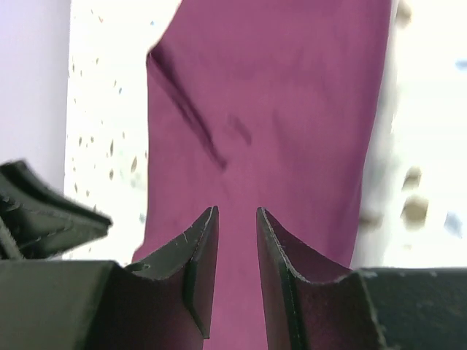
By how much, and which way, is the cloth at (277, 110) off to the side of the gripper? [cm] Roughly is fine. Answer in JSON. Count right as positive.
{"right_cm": 3}

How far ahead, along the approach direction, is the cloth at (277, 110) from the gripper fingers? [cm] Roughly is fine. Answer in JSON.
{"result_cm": 11}

